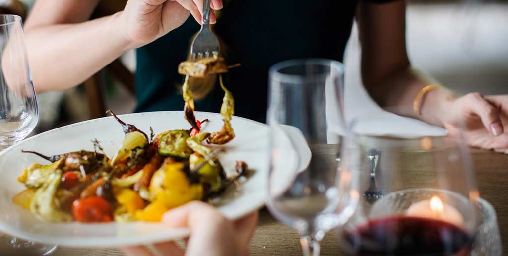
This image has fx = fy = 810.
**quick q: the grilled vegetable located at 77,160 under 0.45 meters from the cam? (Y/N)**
N

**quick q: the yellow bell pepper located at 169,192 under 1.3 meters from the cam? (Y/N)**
Y

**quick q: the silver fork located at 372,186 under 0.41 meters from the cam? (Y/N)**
N

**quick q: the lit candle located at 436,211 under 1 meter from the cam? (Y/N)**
Y

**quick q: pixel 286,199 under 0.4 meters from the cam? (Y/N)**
N

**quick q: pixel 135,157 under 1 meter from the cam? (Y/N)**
Y

